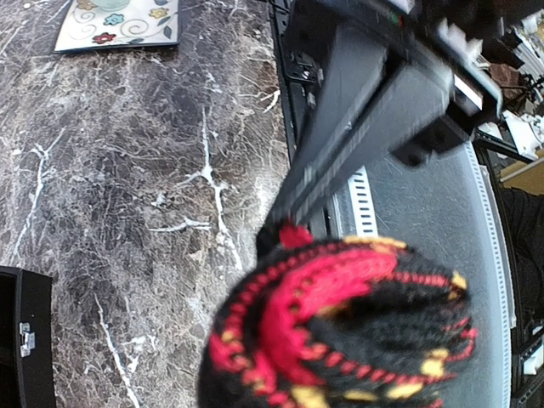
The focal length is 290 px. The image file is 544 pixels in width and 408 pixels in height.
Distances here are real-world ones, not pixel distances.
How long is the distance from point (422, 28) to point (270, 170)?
0.969 feet

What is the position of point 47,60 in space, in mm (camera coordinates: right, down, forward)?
(-347, -230, 334)

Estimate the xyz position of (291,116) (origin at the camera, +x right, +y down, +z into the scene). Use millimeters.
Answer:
(40, -136, 431)

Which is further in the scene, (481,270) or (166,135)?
(481,270)

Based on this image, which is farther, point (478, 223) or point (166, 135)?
point (478, 223)

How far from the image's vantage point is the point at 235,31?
45.9 centimetres

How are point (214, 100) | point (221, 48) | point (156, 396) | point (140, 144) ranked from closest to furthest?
point (156, 396) → point (140, 144) → point (214, 100) → point (221, 48)

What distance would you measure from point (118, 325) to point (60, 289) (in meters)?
0.078

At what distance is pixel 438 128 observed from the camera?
125 mm

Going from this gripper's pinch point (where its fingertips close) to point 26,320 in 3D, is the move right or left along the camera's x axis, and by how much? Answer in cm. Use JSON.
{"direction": "left", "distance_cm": 21.9}

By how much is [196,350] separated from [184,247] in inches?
4.58

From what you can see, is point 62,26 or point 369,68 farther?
point 62,26

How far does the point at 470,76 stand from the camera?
9.5 centimetres

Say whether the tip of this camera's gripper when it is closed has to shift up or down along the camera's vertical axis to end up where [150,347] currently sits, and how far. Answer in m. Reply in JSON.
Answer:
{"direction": "down", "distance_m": 0.098}

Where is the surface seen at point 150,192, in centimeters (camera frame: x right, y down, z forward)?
(-13.5, -1.5, 32.7)

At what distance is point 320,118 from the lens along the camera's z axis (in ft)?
0.321

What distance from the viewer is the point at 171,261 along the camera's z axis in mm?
309

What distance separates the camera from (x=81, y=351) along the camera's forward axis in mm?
245

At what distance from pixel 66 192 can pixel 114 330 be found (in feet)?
0.557

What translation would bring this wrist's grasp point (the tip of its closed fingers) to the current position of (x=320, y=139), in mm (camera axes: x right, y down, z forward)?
(17, -77, 7)

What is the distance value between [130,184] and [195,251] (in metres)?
0.113

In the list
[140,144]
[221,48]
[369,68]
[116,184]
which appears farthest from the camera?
[221,48]

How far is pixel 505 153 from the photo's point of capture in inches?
24.61

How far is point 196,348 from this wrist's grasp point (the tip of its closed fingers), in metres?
0.232

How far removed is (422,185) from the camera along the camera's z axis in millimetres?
464

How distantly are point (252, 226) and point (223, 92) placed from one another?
0.203 m

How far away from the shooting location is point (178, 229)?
324mm
